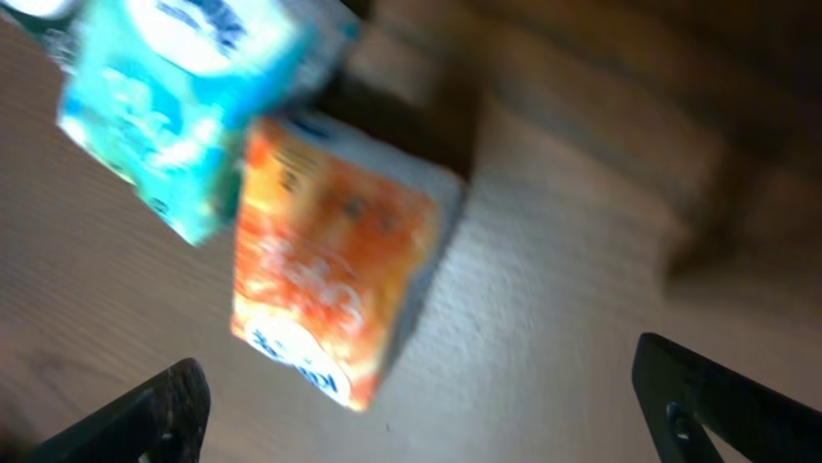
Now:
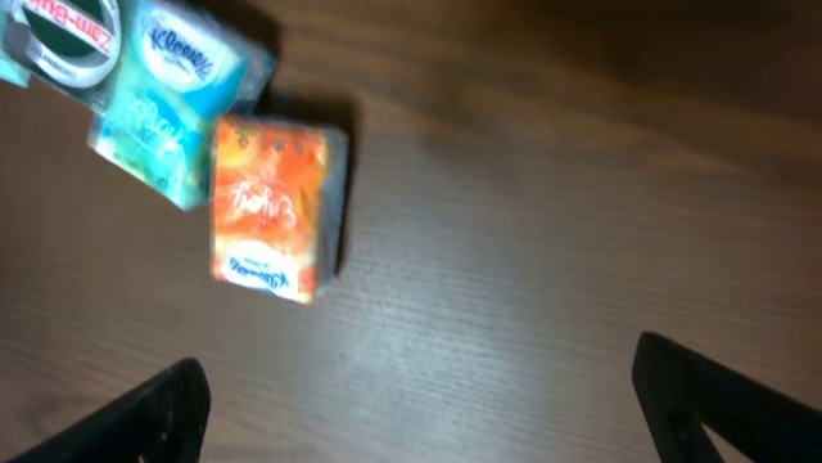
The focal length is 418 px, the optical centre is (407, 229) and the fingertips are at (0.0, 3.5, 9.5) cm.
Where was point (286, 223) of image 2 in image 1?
[345, 323]
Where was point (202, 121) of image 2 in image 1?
[223, 131]
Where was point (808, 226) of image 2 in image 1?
out of view
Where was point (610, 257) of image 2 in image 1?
out of view
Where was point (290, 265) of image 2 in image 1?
[343, 371]
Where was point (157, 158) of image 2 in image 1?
[149, 173]
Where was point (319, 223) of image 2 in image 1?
[393, 321]
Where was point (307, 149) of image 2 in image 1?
[400, 227]
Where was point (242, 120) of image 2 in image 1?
[291, 136]
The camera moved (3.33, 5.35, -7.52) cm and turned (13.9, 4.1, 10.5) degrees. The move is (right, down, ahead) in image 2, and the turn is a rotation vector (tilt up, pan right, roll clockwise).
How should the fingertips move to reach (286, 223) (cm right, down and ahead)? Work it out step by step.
Same point in image 1: (345, 323)
Lens distortion: small
Without the rotation = (345, 323) rotated by (-13.9, -4.1, -10.5) degrees = (337, 454)
Parallax in y = 454 - 223 = 231 px
Pixels from centre = 454 - 229 = 225 px
Depth = (focal length * move down - pixels from centre * move ahead) / parallax = (418 * 5.35 - 225 * (-7.52)) / 231 = (2236.3 - (-1692)) / 231 = 3928.3 / 231 = 17.0 cm
Right of the camera = (x - centre x) * depth / focal length = (286 - 407) * 17.0 / 418 = -4.9 cm
Down from the camera = (y - centre y) * depth / focal length = (223 - 229) * 17.0 / 418 = -0.2 cm
Offset = (right, down, depth) - fingertips = (-4.9, -0.2, 17.0) - (0.0, 3.5, 9.5) = (-4.9, -3.7, 7.5) cm
Would closing now pinch that exact spot? no
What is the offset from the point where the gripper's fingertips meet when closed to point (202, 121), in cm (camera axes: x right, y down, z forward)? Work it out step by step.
Same point in image 1: (223, 131)
Lens distortion: small
Without the rotation = (223, 131) rotated by (-13.9, -4.1, -10.5) degrees = (184, 270)
Parallax in y = 270 - 121 = 149 px
Pixels from centre = 270 - 229 = 41 px
Depth = (focal length * move down - pixels from centre * move ahead) / parallax = (418 * 5.35 - 41 * (-7.52)) / 149 = (2236.3 - (-308.32)) / 149 = 2544.62 / 149 = 17.1 cm
Right of the camera = (x - centre x) * depth / focal length = (202 - 407) * 17.1 / 418 = -8.4 cm
Down from the camera = (y - centre y) * depth / focal length = (121 - 229) * 17.1 / 418 = -4.4 cm
Offset = (right, down, depth) - fingertips = (-8.4, -4.4, 17.1) - (0.0, 3.5, 9.5) = (-8.4, -7.9, 7.6) cm
Would closing now pinch that exact spot? no
